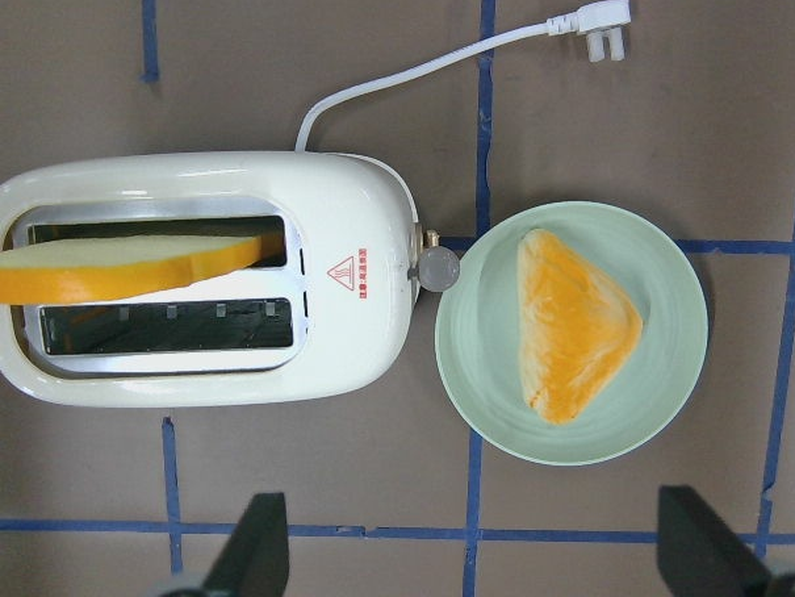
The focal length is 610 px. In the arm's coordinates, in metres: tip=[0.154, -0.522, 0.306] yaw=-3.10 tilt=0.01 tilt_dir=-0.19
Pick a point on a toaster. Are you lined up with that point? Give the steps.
Toaster: pixel (308, 324)
Where the gripper would land: (445, 319)
Error right in the image ≈ -0.071 m
Error up in the image ≈ 0.022 m
Image right, in the arm's axes = (cos(yaw), sin(yaw)) = (cos(-3.10), sin(-3.10)) = (-0.999, -0.042)
Image up, in the arm's axes = (-sin(yaw), cos(yaw)) = (0.042, -0.999)
Move = error right × image right + error up × image up = -0.071 × (-0.999, -0.042) + 0.022 × (0.042, -0.999) = (0.072, -0.019) m
New position = tip + move = (0.154, -0.522) + (0.072, -0.019) = (0.226, -0.541) m
Distance to move = √(0.072² + (-0.019)²) = 0.074 m
Lined up (within 0.02 m)? 0.074 ≥ 0.02, so no
